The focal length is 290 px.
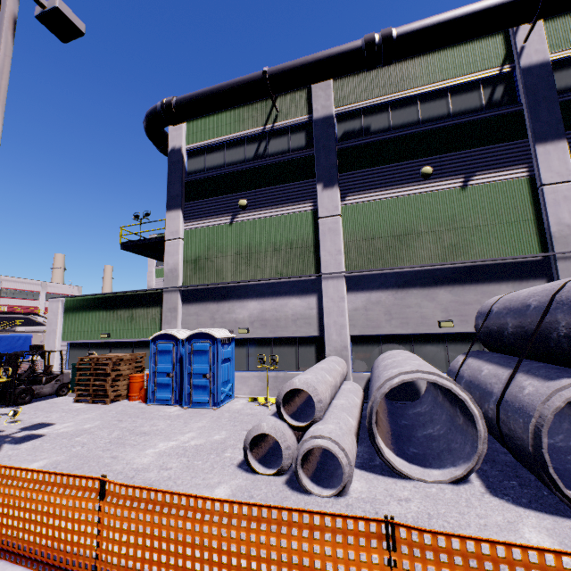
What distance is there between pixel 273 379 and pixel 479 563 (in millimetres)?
10467

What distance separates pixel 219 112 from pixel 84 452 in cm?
1557

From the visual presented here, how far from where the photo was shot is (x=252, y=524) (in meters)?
4.23

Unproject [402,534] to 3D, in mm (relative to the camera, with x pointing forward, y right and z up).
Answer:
(3916, 1609, -3420)

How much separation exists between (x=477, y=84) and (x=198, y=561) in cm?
1636

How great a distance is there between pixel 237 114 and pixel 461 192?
1125 cm

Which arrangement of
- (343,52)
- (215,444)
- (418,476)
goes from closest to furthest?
(418,476)
(215,444)
(343,52)

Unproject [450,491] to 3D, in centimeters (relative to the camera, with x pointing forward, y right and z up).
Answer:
(491, 283, -354)

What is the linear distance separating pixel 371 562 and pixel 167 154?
759 inches

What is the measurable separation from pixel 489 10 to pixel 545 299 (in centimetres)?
1101

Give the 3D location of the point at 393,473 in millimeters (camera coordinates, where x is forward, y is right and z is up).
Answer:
(5570, 2098, -3664)

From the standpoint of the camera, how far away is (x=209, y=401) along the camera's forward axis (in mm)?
10742

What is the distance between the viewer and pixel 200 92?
1341cm

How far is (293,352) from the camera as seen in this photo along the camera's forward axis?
12258 mm

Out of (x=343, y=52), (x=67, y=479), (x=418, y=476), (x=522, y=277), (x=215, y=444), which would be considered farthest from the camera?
(x=343, y=52)

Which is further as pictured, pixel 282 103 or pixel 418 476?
pixel 282 103

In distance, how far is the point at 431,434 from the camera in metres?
7.05

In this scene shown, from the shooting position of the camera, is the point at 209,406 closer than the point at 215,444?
No

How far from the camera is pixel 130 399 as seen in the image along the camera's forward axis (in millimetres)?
12398

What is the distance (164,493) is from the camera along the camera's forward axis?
2.96 m

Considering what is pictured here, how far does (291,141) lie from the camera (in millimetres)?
13711

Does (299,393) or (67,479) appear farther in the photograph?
(299,393)

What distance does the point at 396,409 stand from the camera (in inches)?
378
